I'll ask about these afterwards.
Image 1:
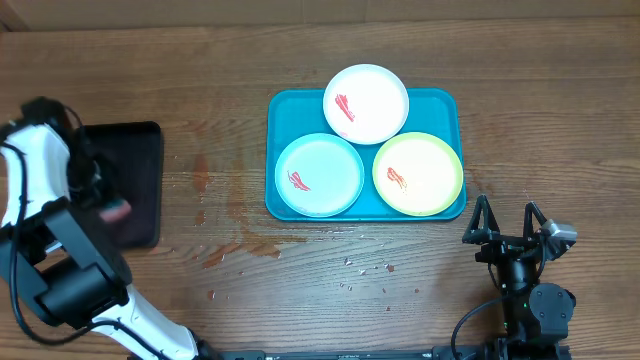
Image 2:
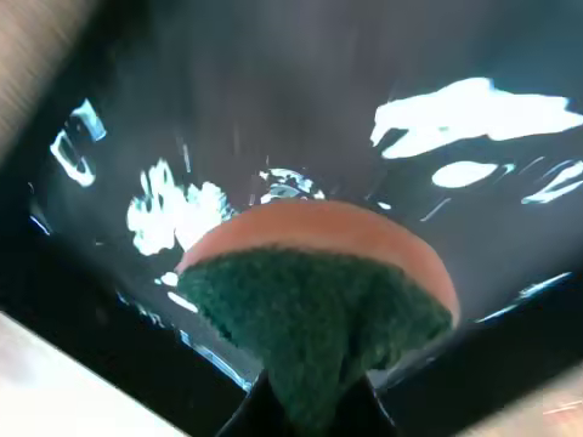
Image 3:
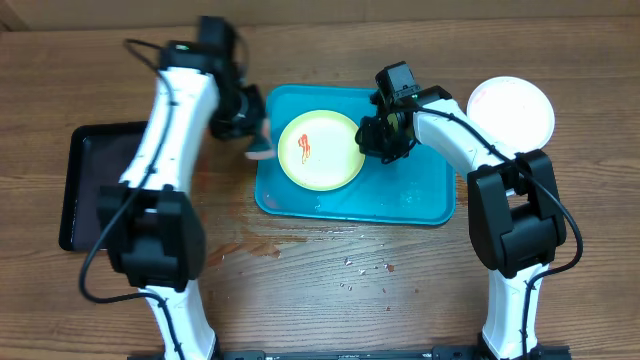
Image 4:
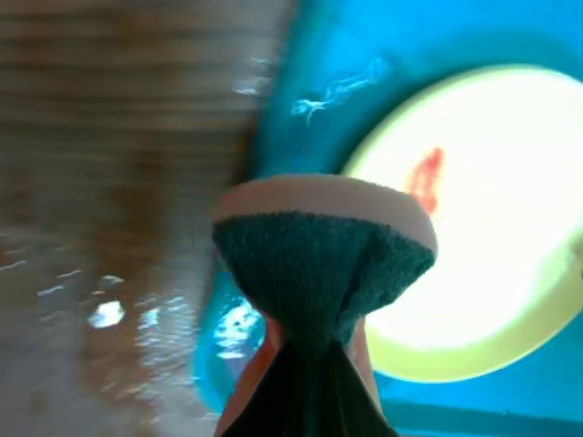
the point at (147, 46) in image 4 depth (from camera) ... 16.8 cm
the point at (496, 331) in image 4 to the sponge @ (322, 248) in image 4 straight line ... 22.5 cm
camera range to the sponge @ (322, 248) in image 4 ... 7.8 cm
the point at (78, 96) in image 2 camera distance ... 14.9 cm
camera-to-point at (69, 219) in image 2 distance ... 17.2 cm
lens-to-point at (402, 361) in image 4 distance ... 24.4 cm
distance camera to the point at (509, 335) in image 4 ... 25.0 cm
